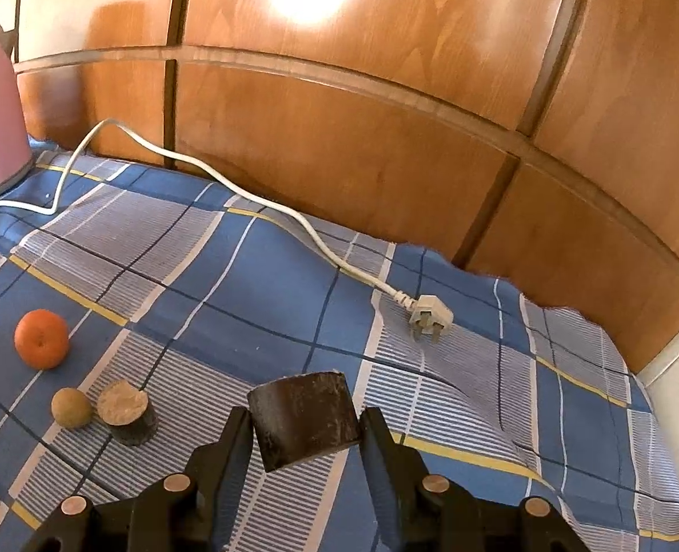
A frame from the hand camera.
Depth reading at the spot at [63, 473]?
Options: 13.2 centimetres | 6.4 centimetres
13.2 centimetres
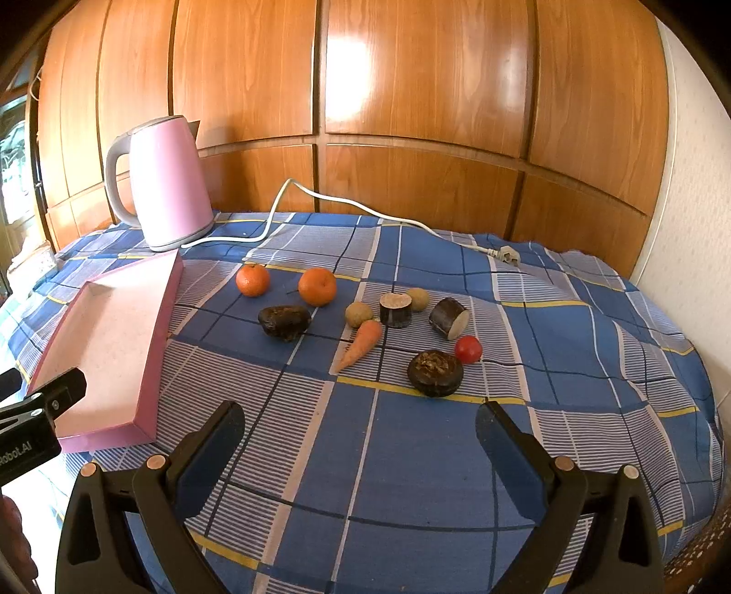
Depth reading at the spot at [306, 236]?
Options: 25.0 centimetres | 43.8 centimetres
43.8 centimetres
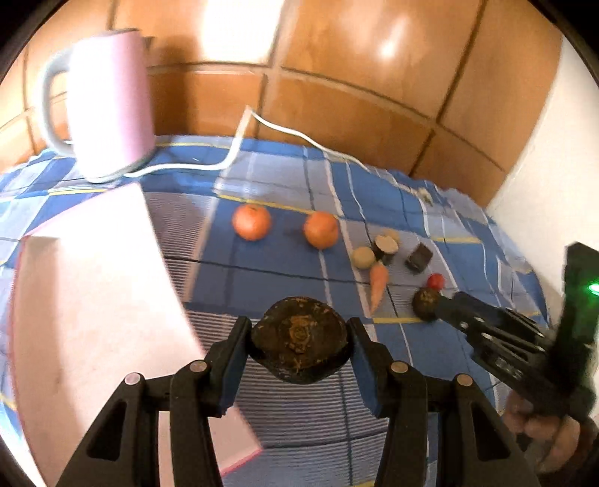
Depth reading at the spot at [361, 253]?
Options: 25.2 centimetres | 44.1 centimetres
25.2 centimetres
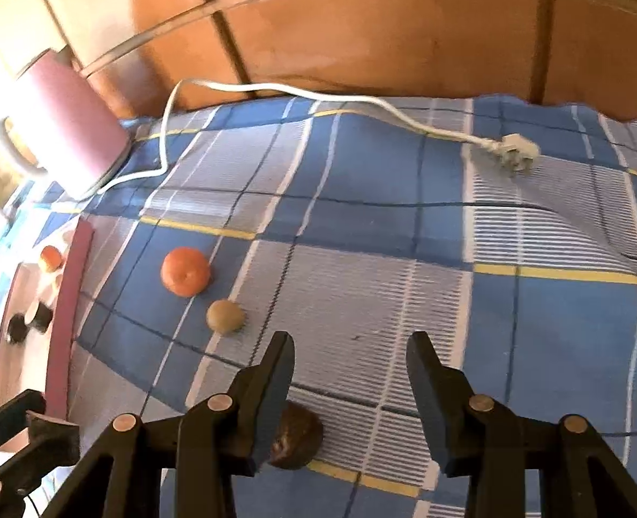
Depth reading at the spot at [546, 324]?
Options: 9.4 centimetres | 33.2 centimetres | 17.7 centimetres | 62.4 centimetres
17.7 centimetres
